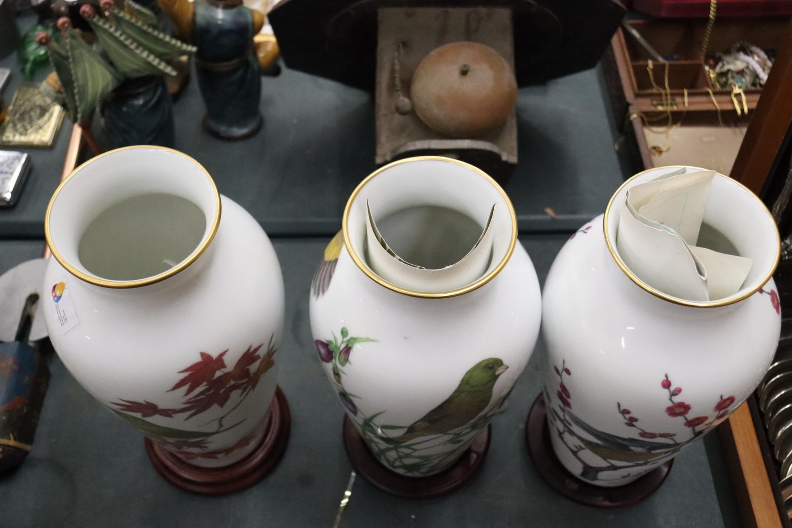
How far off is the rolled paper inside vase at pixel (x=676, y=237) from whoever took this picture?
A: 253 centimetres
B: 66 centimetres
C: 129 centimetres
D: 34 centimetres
B
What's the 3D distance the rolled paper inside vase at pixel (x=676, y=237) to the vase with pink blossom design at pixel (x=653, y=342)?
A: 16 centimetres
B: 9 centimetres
B
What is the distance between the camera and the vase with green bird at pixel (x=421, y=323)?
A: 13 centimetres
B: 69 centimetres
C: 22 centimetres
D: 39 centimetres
B
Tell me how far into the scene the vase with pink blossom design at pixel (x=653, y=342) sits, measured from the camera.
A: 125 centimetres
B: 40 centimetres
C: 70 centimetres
C
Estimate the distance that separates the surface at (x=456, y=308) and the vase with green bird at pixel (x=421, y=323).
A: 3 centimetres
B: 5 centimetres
A
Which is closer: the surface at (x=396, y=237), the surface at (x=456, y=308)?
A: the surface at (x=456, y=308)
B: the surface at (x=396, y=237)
A
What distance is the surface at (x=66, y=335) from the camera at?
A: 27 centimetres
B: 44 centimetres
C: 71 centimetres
C
